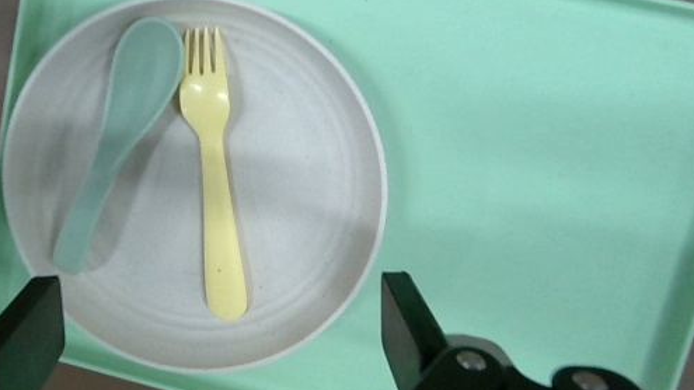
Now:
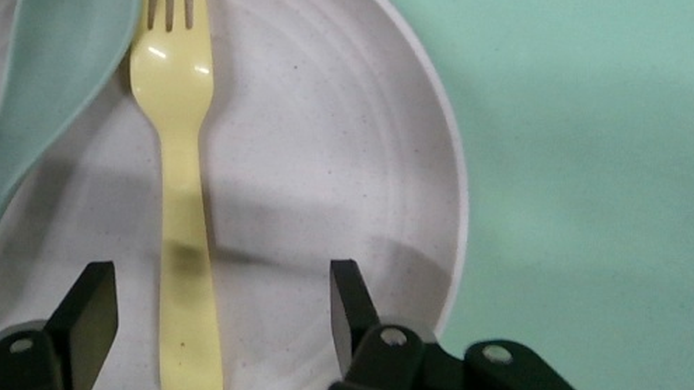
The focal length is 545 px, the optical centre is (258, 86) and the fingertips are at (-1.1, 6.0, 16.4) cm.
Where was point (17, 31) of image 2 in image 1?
[113, 79]
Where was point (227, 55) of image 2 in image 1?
[238, 85]
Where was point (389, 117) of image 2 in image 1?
[341, 120]
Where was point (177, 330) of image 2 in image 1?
[215, 261]
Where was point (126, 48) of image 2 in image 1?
[177, 86]
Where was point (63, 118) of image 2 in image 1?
[141, 130]
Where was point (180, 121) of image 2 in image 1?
[210, 128]
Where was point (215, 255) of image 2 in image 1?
[237, 213]
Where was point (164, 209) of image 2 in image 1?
[204, 183]
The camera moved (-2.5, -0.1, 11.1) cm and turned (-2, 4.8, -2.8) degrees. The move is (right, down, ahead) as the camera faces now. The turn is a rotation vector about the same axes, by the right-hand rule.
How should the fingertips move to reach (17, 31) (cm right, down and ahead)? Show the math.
In image 1: (113, 79)
Lens distortion: small
Without the rotation = (113, 79) rotated by (2, -4.8, 2.8) degrees = (64, 51)
Parallax in x = 64 - 17 = 47 px
Pixels from centre = 64 - 258 = -194 px
Depth = (focal length × move right - pixels from centre × move ahead) / parallax = (545 × (-2.5) - (-194) × 11.1) / 47 = (-1362.5 - (-2153.4)) / 47 = 790.9 / 47 = 16.8 cm
Right of the camera = (x - centre x) × depth / focal length = (17 - 258) × 16.8 / 545 = -7.4 cm
Down from the camera = (y - centre y) × depth / focal length = (31 - 86) × 16.8 / 545 = -1.7 cm
From the fingertips = (right, down, depth) - fingertips = (-7.4, -1.7, 16.8) - (-1.1, 6.0, 16.4) = (-6.3, -7.7, 0.4) cm
Between the fingers? no
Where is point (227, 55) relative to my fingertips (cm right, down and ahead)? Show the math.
In image 1: (238, 85)
Lens distortion: small
Without the rotation = (238, 85) rotated by (2, -4.8, 2.8) degrees = (193, 64)
Parallax in x = 193 - 227 = -34 px
Pixels from centre = 193 - 258 = -65 px
Depth = (focal length × move right - pixels from centre × move ahead) / parallax = (545 × (-2.5) - (-65) × 11.1) / (-34) = (-1362.5 - (-721.5)) / (-34) = -641 / (-34) = 18.9 cm
Right of the camera = (x - centre x) × depth / focal length = (227 - 258) × 18.9 / 545 = -1.1 cm
Down from the camera = (y - centre y) × depth / focal length = (55 - 86) × 18.9 / 545 = -1.1 cm
From the fingertips = (right, down, depth) - fingertips = (-1.1, -1.1, 18.9) - (-1.1, 6.0, 16.4) = (0.0, -7.1, 2.5) cm
Between the fingers? no
